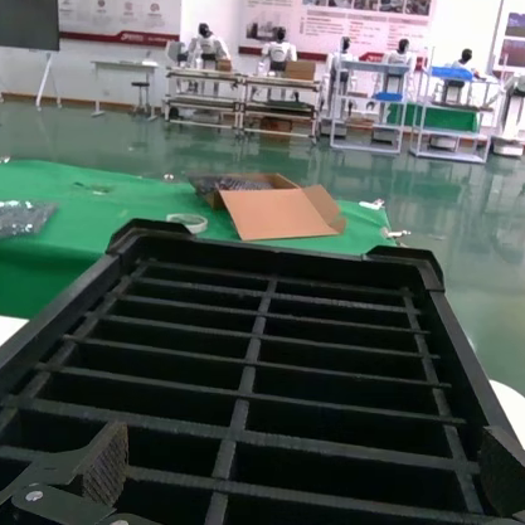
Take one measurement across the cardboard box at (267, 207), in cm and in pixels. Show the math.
True span ≈ 26.8 cm
Edge pixels: (213, 207), (338, 207)
Span in the image = 338 - 213 = 125 px
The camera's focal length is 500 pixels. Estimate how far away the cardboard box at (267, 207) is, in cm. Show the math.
Depth = focal length · true span / span in the image = 500 · 26.8 / 125 = 107.2 cm
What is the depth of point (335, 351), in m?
0.40
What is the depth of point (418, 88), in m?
5.79
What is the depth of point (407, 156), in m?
5.85
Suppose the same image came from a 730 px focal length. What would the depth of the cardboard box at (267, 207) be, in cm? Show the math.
Depth = focal length · true span / span in the image = 730 · 26.8 / 125 = 156.5 cm
